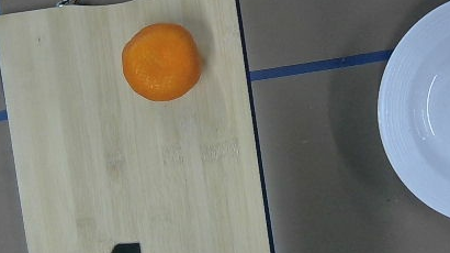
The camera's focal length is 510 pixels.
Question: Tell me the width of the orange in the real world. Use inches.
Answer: 2.8 inches

